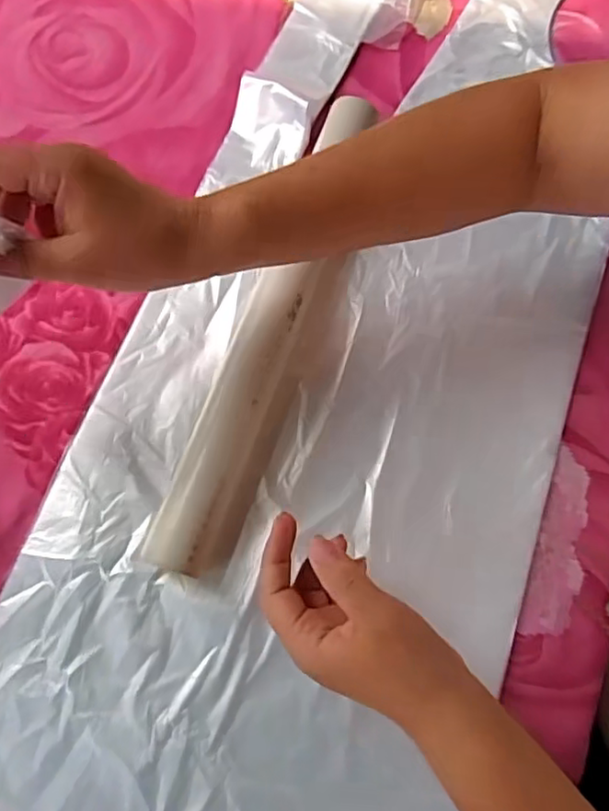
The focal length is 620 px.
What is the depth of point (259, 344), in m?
0.403
